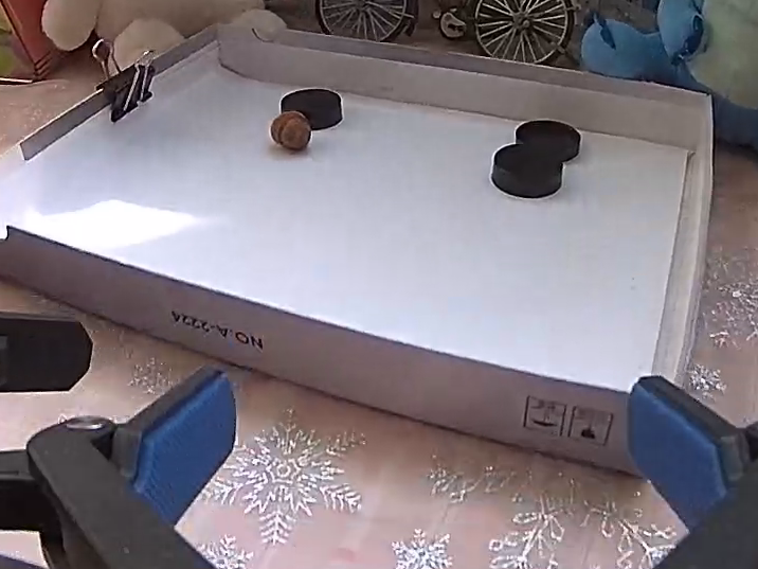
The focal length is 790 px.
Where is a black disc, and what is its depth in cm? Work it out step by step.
Position in the image: (521, 170)
Edge pixels: (491, 170), (561, 170)
Apparent size = 561 - 491 = 70 px
True size: about 3.3 cm
Depth = focal length * true size / apparent size = 790 * 3.3 / 70 = 37.2 cm
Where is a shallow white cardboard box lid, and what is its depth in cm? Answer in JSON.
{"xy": [368, 265], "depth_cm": 32.1}
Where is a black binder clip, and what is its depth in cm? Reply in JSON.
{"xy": [127, 88], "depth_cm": 39.9}
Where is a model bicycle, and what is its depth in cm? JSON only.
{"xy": [515, 6], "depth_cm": 50.2}
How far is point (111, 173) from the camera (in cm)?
37.6
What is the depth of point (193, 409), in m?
0.108
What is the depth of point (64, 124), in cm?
36.4
